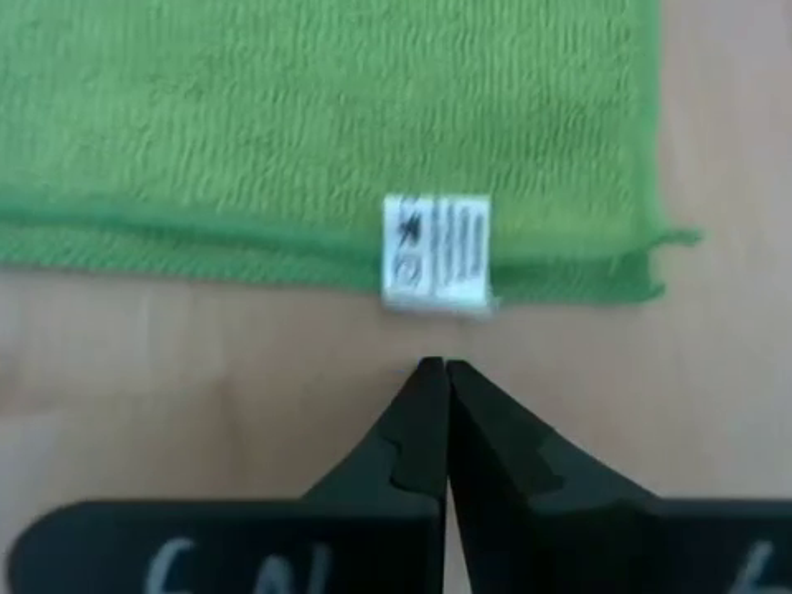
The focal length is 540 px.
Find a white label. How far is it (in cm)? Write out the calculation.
Position in the image: (434, 225)
Opposite edges: (438, 197), (438, 309)
Size in pixels = 309 − 197 = 112 px
Physical size ≈ 2.0 cm
Depth = focal length × physical size / size in pixels = 540 × 2.0 / 112 = 9.6 cm
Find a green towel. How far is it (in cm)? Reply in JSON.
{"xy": [175, 137], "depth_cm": 9.6}
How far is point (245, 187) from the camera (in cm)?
9.6
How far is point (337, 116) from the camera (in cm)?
9.9
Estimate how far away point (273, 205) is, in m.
0.096
